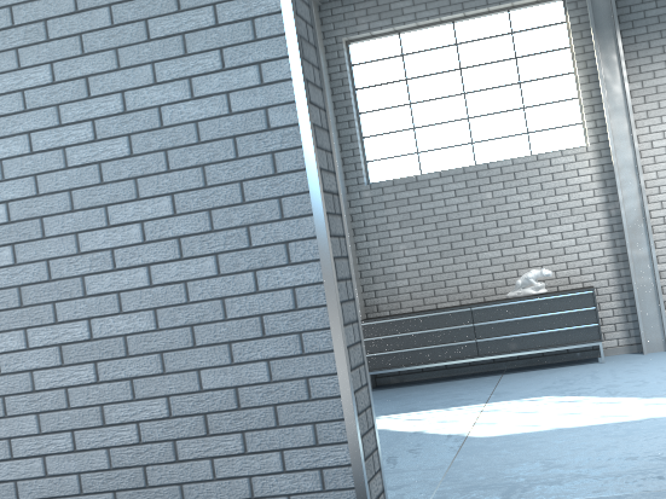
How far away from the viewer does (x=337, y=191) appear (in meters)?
3.61

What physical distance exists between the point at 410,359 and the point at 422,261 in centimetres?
106

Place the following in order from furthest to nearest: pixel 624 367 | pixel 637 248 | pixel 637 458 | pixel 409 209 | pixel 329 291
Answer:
pixel 409 209 > pixel 637 248 > pixel 624 367 > pixel 637 458 > pixel 329 291

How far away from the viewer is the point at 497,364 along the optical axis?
1046 cm

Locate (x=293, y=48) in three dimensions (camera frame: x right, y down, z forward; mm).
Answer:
(-125, -629, 3363)

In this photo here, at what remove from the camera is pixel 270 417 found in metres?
3.39

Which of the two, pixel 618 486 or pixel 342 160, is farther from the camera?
pixel 342 160

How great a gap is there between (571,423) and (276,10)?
4.09m

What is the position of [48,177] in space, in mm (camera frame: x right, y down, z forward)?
(-947, -242, 3556)

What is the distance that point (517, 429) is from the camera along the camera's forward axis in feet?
22.1

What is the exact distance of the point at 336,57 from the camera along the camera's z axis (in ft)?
35.5

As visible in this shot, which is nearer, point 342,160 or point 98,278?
point 98,278

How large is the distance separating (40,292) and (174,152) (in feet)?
2.17

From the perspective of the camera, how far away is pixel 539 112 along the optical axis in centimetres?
1057

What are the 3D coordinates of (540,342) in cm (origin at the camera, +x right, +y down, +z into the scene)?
(190, 85, 986)

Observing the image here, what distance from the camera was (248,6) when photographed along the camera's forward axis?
3400 millimetres

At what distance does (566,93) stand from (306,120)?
7.62m

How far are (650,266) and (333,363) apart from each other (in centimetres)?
722

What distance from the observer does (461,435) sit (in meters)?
6.82

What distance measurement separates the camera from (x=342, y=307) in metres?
3.42

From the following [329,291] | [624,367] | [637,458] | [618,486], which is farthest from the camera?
[624,367]

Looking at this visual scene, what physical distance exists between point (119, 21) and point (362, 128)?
7.50 metres
